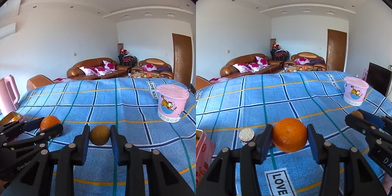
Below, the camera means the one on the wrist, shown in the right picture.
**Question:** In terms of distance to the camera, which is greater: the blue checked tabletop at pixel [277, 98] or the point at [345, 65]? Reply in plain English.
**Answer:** Probably the point at [345, 65].

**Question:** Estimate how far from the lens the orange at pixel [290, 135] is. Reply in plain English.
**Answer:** 0.10 m or so.

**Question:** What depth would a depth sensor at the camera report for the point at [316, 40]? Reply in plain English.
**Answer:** Estimated at 3.39 m.

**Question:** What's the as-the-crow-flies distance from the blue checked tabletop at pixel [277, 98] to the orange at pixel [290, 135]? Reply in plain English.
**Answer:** Straight line: 0.21 m.

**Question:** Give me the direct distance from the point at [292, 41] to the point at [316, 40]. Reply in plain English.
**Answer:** Just about 1.10 m.

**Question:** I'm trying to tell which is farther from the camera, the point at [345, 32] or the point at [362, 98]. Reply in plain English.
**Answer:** My answer is the point at [345, 32].

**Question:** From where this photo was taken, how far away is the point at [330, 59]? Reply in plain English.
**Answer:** 3.64 m or so.

